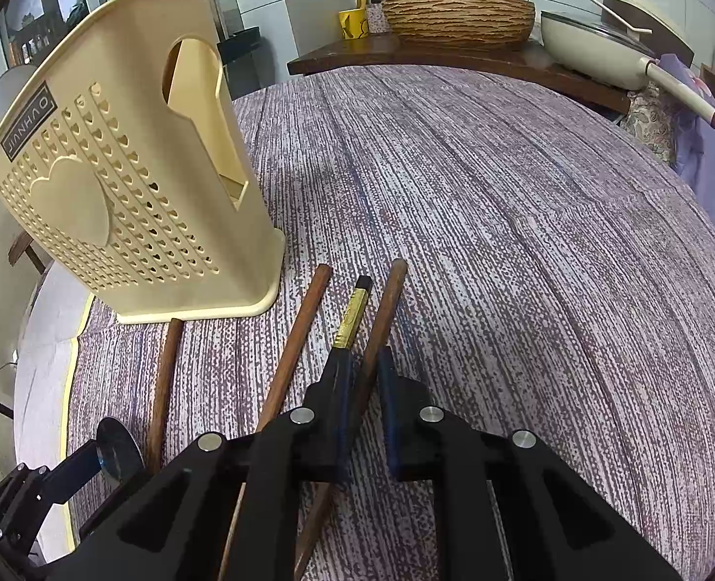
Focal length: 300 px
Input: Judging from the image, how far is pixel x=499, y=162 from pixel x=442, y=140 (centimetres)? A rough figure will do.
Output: 5
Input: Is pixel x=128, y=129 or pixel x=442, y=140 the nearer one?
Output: pixel x=128, y=129
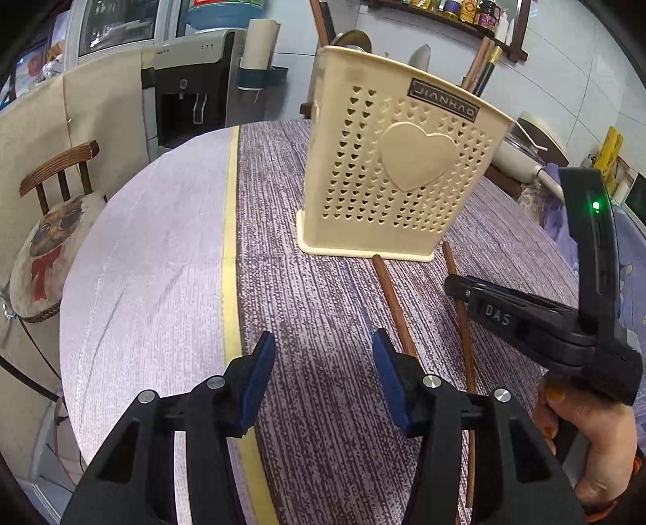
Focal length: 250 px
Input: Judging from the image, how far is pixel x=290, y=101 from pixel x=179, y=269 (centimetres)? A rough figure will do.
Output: 83
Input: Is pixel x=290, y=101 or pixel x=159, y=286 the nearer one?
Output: pixel x=159, y=286
